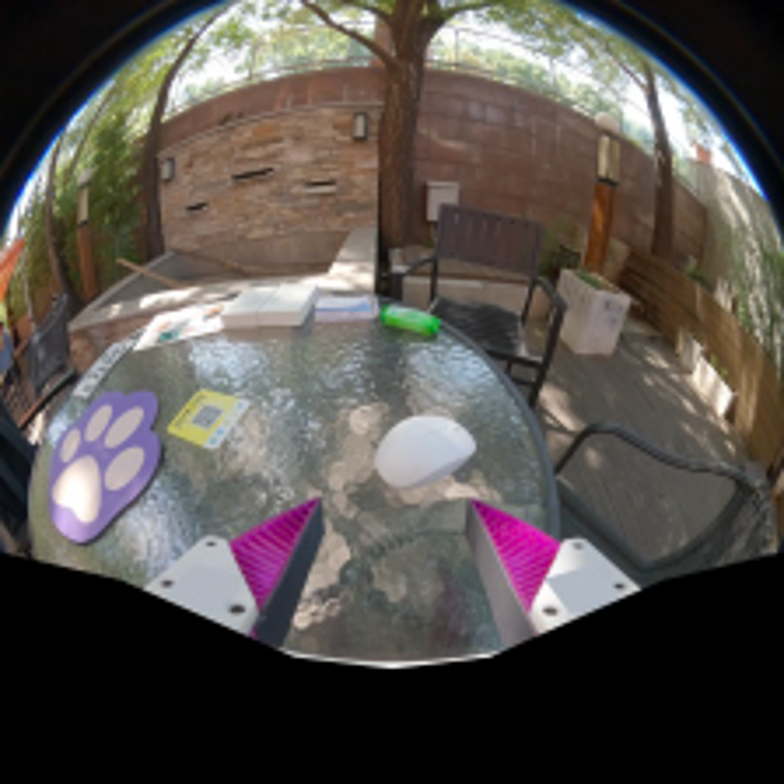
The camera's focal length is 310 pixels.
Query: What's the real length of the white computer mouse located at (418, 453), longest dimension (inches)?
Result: 3.2 inches
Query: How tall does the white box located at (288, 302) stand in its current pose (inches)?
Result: 1.2 inches
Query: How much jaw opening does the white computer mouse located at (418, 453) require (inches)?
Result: 2.2 inches
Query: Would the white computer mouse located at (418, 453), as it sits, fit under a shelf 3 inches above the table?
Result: Yes
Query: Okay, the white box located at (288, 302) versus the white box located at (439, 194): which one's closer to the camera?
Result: The white box located at (288, 302)
